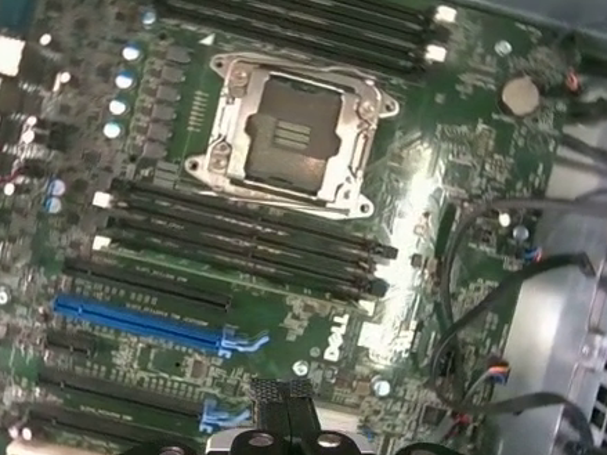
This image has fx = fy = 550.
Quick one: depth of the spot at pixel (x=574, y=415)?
Approx. 32.7 centimetres.
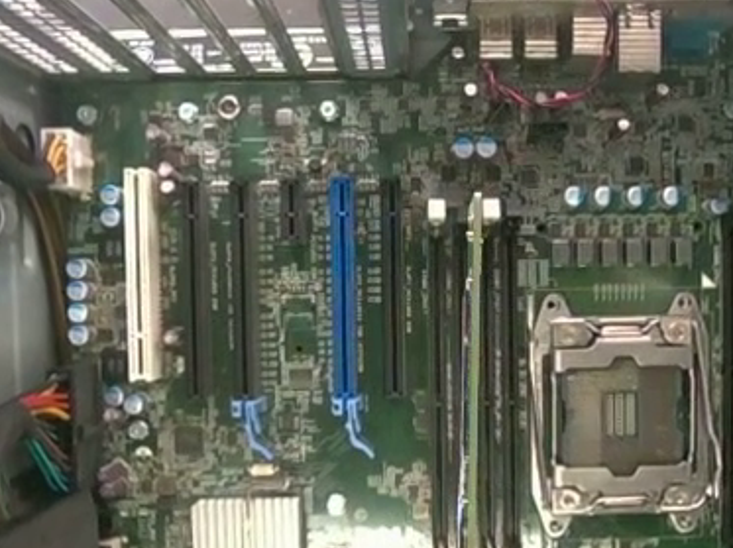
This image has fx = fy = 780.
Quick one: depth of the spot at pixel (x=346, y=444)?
Approx. 32.7 centimetres.
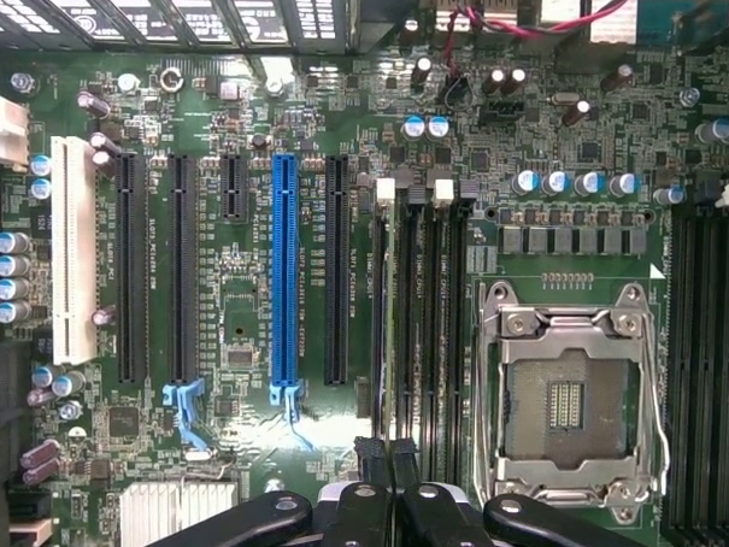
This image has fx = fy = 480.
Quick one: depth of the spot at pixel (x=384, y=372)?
Approx. 19.3 centimetres.
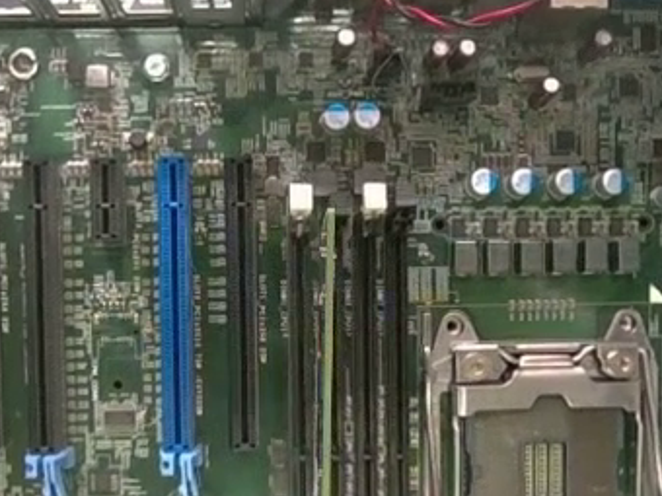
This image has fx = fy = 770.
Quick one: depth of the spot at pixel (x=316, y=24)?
Approx. 25.1 centimetres.
